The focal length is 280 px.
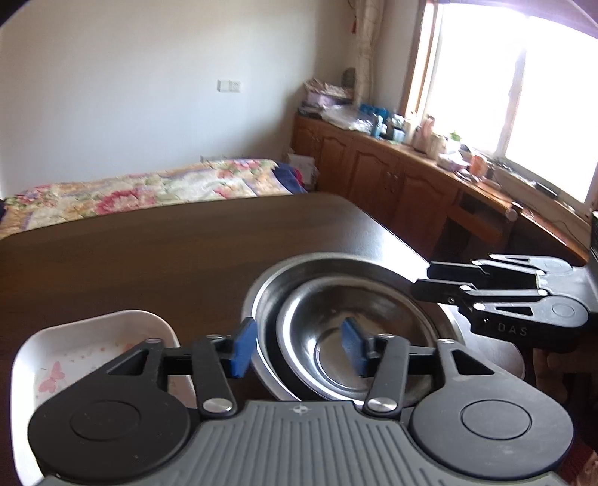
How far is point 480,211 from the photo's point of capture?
1.12 m

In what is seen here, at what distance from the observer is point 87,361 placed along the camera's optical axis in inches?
6.47

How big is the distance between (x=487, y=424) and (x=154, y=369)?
92 mm

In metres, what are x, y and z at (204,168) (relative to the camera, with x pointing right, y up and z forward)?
(-0.489, 0.461, 1.291)

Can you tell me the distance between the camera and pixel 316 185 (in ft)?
6.82

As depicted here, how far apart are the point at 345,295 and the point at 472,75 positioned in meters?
1.94

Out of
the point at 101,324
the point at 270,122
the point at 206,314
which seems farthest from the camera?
the point at 270,122

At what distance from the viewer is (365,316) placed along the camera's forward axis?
0.22m

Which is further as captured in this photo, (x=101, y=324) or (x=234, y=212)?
(x=234, y=212)

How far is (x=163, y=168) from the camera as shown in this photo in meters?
1.85

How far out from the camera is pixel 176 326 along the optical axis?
0.24m

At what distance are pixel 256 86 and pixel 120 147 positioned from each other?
112.4 centimetres

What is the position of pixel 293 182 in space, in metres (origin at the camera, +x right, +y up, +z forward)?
(-0.039, 0.386, 1.340)

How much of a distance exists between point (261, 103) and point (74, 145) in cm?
148.0

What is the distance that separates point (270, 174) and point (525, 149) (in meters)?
1.49

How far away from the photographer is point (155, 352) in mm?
83

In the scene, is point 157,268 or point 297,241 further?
point 297,241

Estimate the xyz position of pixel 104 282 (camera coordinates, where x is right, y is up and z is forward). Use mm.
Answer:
(-222, -25, 257)

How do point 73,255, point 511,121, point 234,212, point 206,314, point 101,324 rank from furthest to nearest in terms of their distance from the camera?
point 511,121
point 234,212
point 73,255
point 206,314
point 101,324

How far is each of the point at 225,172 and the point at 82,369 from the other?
4.138 feet

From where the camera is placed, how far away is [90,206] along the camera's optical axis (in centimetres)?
87.0

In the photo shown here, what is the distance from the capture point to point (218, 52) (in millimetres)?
1534

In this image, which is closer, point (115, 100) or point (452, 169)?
point (452, 169)
